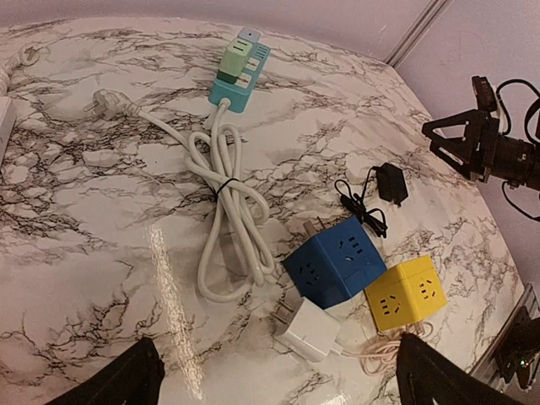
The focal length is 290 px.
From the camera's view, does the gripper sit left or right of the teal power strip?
Right.
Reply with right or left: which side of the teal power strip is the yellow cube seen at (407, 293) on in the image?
Right.
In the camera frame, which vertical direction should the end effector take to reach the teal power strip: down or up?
Up.
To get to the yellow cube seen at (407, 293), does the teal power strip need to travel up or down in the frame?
Down.
